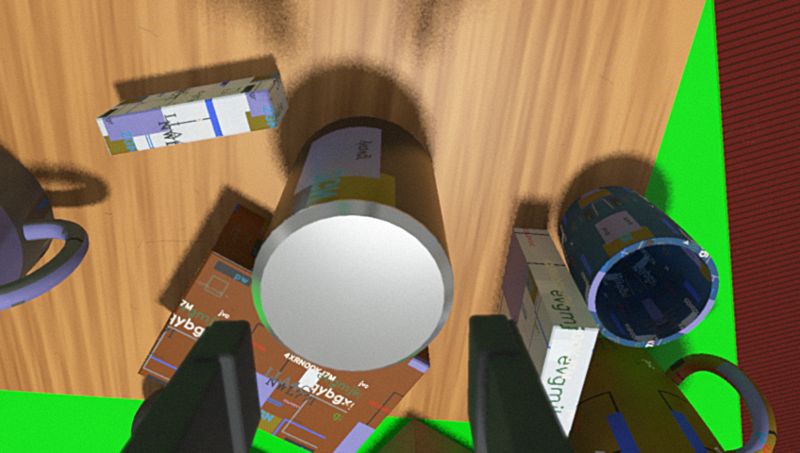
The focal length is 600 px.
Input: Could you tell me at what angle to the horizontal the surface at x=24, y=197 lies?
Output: 87°
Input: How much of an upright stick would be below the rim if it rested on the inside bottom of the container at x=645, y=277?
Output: 2.5 in
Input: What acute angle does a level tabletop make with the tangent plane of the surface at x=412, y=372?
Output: 0°
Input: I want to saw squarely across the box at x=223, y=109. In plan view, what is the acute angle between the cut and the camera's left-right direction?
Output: 82°
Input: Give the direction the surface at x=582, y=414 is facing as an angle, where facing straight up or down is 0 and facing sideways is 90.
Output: 87°
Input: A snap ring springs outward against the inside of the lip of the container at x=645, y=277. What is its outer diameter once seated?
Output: 2.0 in
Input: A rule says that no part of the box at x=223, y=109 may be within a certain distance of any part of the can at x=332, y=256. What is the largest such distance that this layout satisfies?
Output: 0.7 in
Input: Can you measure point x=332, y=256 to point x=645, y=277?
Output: 7.4 in
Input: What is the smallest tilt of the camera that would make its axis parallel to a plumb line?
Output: 27°
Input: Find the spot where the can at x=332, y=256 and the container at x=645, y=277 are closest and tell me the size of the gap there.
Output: 2.7 in
